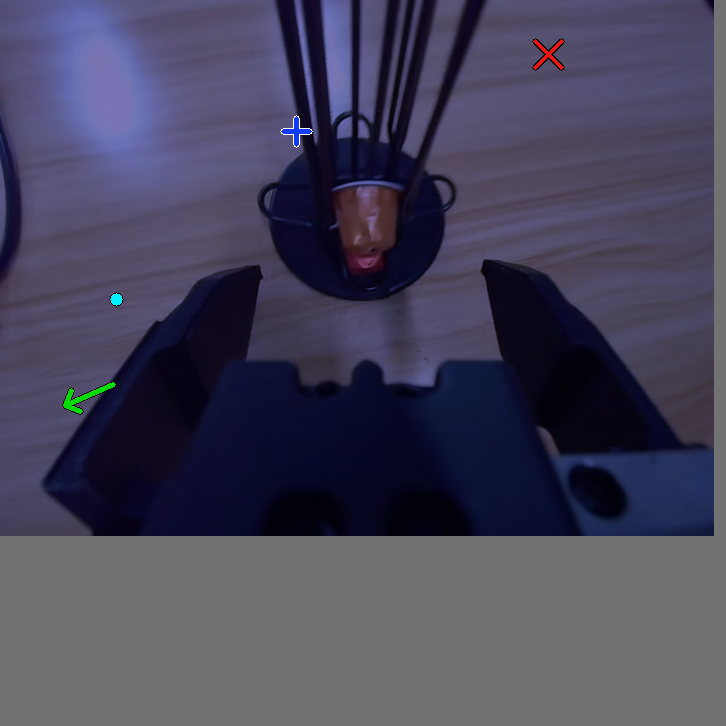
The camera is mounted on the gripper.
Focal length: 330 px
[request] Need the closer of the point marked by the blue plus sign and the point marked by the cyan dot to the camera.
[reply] point marked by the cyan dot
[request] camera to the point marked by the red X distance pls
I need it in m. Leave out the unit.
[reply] 0.264
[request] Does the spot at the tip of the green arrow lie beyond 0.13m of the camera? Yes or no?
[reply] yes
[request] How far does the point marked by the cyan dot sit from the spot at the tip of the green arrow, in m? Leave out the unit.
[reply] 0.060
